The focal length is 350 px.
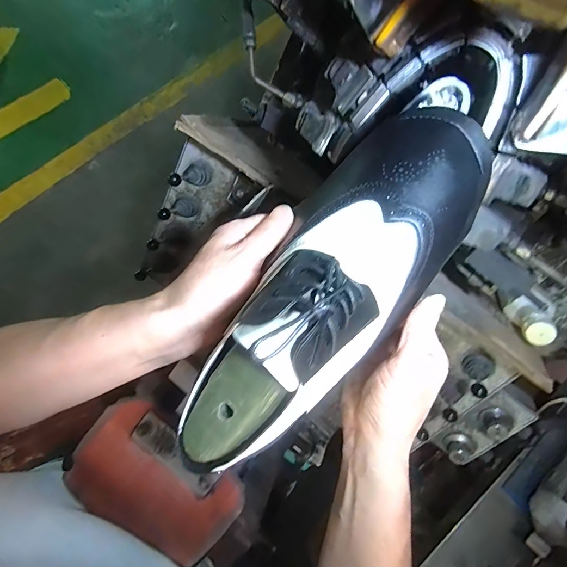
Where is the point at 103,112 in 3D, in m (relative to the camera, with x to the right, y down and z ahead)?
(-0.943, -0.895, 1.857)

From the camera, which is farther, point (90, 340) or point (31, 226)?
point (31, 226)

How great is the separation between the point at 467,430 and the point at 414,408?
1.461 feet

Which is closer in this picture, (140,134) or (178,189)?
(178,189)

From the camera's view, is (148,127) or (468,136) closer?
(468,136)

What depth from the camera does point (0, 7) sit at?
73.45 inches

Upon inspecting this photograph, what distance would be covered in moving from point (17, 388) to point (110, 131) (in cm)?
171.1

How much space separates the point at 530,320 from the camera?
0.525m

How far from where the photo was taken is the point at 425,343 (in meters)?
0.258

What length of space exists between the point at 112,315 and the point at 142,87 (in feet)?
6.732

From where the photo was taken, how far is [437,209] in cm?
22.9

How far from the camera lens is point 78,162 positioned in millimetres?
1656

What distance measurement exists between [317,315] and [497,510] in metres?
0.697

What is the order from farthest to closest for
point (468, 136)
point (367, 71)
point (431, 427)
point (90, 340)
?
point (431, 427)
point (367, 71)
point (90, 340)
point (468, 136)

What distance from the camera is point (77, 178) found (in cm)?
168.7

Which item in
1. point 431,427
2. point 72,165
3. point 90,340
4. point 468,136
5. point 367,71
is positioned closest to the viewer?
point 468,136

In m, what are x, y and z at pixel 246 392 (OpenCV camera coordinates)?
(-0.022, 0.066, 0.215)

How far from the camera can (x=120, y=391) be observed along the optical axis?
0.328 meters

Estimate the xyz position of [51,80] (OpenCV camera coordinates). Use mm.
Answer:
(-1158, -1014, 1772)

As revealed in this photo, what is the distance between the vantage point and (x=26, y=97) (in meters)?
1.766

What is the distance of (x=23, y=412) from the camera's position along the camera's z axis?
292 millimetres

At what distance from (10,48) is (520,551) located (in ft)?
9.020

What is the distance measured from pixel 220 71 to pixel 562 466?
6.729ft
